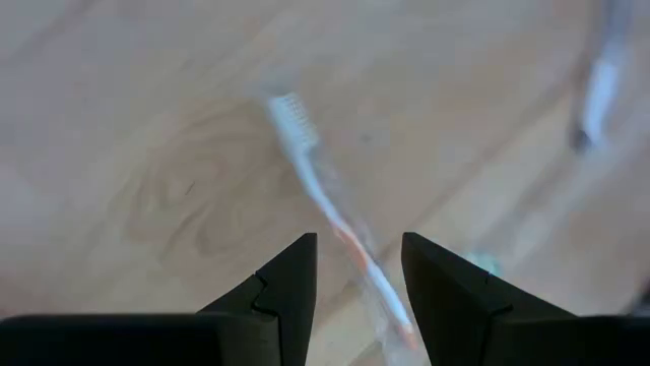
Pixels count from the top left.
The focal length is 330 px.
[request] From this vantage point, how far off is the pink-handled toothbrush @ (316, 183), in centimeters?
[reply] 17.8
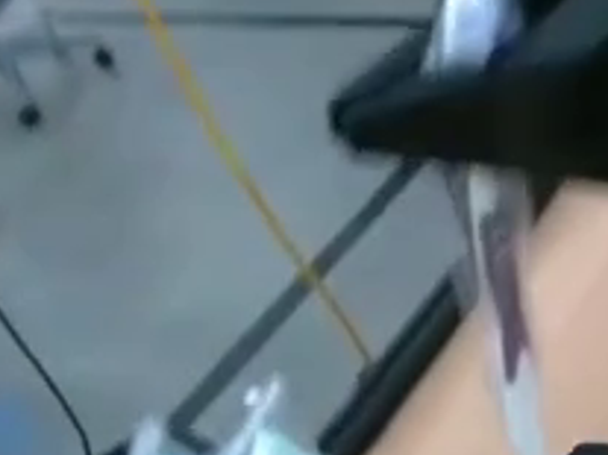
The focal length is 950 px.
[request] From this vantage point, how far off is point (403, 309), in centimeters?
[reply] 194.0
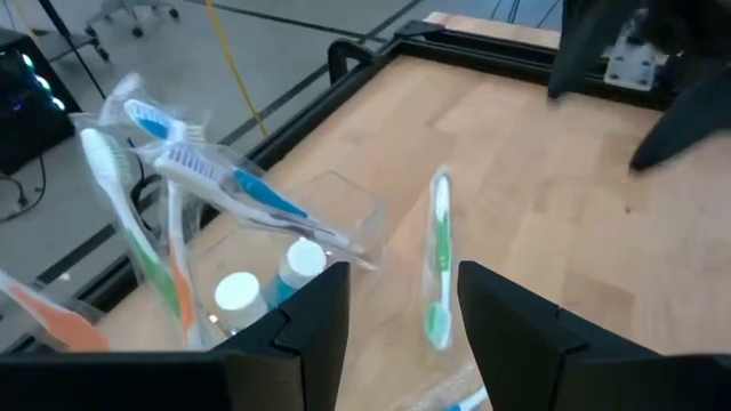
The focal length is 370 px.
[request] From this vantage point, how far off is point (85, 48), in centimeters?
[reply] 260.1
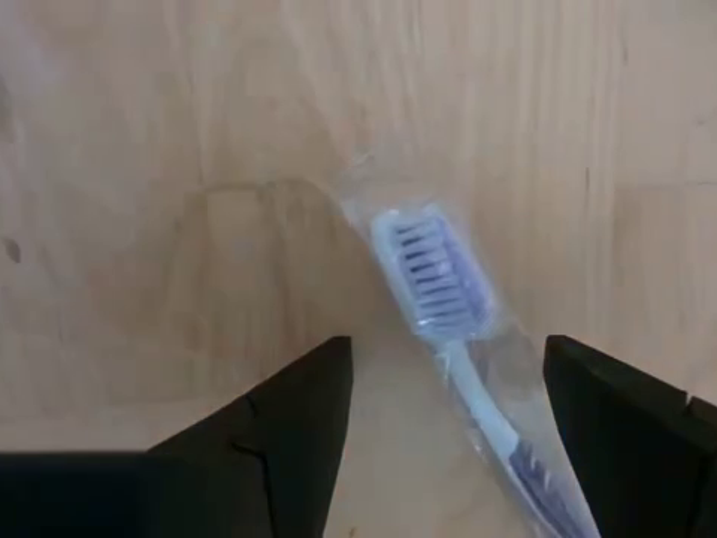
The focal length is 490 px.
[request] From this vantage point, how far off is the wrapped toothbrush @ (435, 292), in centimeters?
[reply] 10.2
